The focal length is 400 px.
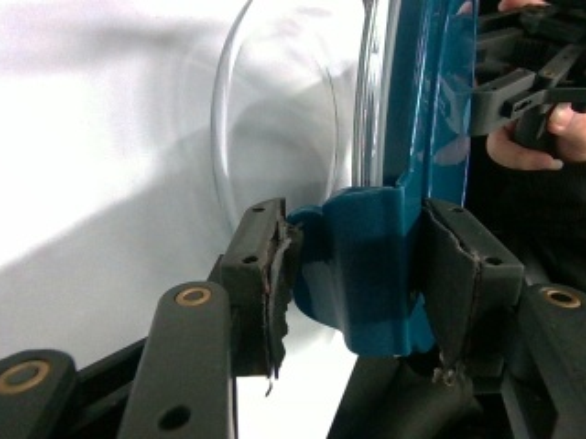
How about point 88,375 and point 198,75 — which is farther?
point 198,75

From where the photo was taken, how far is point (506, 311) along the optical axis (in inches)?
2.69

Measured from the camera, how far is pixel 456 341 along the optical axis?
7.4 cm

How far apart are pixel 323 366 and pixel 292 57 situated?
6.86 inches

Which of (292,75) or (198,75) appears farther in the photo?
(292,75)

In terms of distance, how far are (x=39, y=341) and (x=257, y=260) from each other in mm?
69

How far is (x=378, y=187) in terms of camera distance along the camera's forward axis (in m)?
0.09

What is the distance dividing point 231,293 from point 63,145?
8.6cm

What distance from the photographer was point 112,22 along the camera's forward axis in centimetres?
15.5

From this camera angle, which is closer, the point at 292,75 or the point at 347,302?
the point at 347,302

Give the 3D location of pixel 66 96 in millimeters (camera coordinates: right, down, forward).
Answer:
(-73, -40, 132)

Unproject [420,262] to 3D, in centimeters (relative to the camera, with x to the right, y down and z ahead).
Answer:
(3.2, 1.1, 9.7)

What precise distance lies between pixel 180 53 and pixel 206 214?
0.07 meters

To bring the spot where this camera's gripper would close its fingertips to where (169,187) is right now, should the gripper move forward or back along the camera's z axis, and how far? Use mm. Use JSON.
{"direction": "forward", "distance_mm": 37}

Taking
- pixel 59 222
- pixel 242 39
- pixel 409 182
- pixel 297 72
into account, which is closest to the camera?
pixel 409 182

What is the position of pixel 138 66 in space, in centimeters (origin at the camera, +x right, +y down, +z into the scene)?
(-6.0, -5.9, 15.7)

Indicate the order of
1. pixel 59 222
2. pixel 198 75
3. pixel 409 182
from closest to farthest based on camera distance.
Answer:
pixel 409 182
pixel 59 222
pixel 198 75

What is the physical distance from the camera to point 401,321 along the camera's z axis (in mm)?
99

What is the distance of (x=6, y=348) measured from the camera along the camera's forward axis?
10.0cm

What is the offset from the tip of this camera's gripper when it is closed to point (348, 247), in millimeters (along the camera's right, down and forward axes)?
(-3, -1, -16)

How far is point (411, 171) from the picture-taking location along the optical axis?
3.77 inches

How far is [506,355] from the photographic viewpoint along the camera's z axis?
0.07 metres

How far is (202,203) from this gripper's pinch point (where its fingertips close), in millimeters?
70

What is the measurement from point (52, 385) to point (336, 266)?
65 millimetres

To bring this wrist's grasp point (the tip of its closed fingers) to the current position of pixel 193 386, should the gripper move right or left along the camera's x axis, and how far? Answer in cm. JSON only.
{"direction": "left", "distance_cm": 2.9}

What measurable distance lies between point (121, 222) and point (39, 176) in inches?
1.02

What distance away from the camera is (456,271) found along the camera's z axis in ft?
0.25
